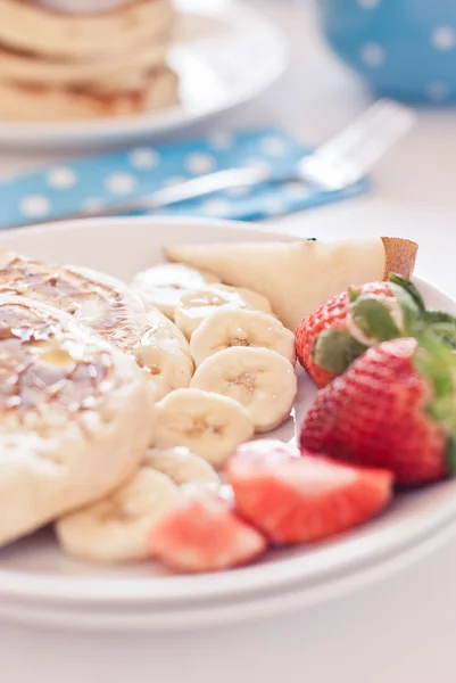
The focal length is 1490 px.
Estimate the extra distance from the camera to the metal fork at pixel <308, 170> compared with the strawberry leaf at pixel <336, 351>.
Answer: 23.7 cm
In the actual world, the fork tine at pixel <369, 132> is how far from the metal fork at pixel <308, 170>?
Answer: 4.2 cm
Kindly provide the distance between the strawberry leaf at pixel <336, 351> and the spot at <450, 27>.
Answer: 32.2 cm
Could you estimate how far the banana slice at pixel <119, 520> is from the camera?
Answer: 35.5 cm
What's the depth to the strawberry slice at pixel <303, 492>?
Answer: 34.2 cm
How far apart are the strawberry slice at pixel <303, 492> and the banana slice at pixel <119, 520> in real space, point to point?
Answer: 4.6 cm
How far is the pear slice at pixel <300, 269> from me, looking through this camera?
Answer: 45.6 cm
